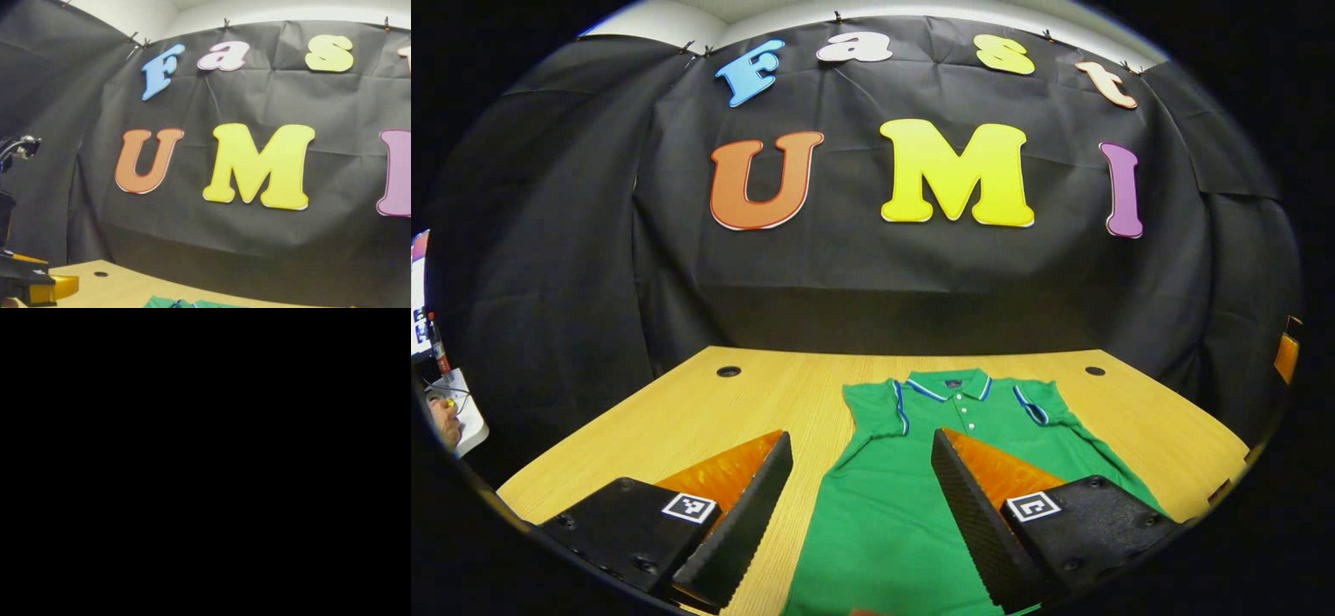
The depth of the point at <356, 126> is 0.69m.
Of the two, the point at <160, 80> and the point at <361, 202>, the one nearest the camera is the point at <361, 202>.
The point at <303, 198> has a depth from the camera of 0.67m.
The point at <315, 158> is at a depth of 0.70m.
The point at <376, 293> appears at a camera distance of 0.50m.
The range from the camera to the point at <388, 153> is 0.59m.
